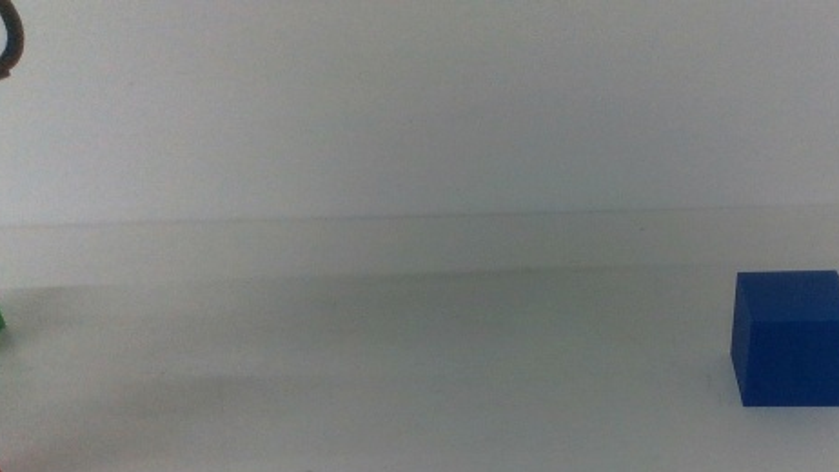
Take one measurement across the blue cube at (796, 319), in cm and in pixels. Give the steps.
Real size ≈ 7.0 cm
Endpoints: (796, 271), (796, 405)
Size in the image = 405 − 271 = 134 px
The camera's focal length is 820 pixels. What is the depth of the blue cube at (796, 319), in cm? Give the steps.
Distance from the camera = focal length × real size / size in the image = 820 × 7.0 / 134 = 42.8 cm
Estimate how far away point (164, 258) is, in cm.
59.2
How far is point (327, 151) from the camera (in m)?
0.631
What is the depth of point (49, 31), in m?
0.592
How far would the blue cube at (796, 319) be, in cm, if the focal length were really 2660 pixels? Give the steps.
Distance from the camera = focal length × real size / size in the image = 2660 × 7.0 / 134 = 139.0 cm
